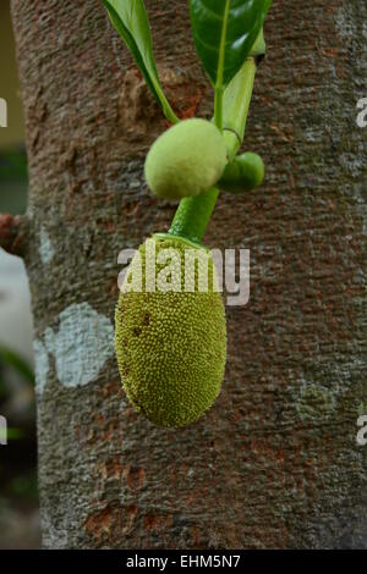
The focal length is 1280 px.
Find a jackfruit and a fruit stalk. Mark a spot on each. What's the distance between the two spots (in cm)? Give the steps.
Jackfruit: pixel (171, 331), depth ≈ 77.5 cm
Fruit stalk: pixel (233, 136), depth ≈ 79.8 cm
Offset in the image plane ≈ 12.7 cm
Depth offset = 79.8 − 77.5 = 2.3 cm
Total distance = √(offset in the image plane² + depth offset²) = √(12.7² + 2.3²) = 12.9 cm
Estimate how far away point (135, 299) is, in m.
0.794
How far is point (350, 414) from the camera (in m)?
1.027
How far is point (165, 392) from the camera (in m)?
0.782
